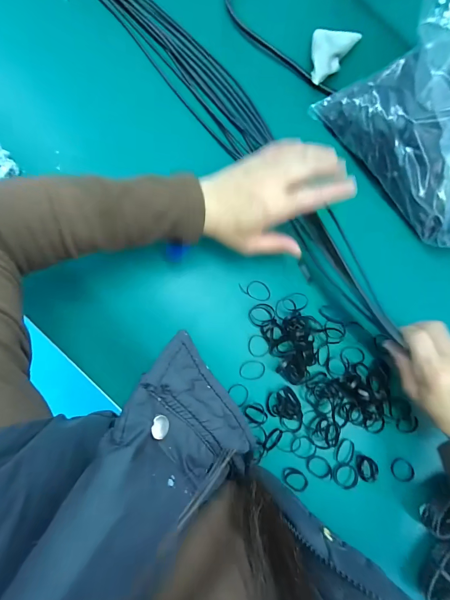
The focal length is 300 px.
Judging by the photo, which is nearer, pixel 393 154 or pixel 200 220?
pixel 200 220

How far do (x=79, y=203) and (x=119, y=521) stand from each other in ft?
0.749

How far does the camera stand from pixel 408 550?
1.187 feet

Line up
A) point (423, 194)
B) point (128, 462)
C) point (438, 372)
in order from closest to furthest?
1. point (128, 462)
2. point (438, 372)
3. point (423, 194)

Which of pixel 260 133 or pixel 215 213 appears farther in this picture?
pixel 260 133

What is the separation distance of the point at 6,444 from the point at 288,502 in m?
0.203

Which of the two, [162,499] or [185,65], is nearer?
[162,499]

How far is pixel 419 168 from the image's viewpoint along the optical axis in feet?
1.146

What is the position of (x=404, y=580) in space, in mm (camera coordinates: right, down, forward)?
(214, 335, 359)

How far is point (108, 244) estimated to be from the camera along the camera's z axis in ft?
0.902

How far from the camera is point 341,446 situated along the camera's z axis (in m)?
0.361

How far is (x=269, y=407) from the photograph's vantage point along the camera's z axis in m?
0.357

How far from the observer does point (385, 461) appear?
37.1cm

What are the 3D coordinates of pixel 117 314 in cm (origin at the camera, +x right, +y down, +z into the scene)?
(-13.1, 1.8, 36.5)

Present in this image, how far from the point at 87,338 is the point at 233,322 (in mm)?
173

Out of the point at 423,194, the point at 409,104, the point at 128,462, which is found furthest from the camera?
the point at 423,194

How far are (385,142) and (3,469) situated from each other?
1.433 ft

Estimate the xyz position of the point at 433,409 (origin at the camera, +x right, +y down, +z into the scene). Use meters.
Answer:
(0.208, 0.109, 0.300)

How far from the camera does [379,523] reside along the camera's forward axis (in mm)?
376

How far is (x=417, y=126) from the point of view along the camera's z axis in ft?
1.099

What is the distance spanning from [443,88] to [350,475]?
446mm

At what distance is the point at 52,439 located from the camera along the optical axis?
0.487 ft
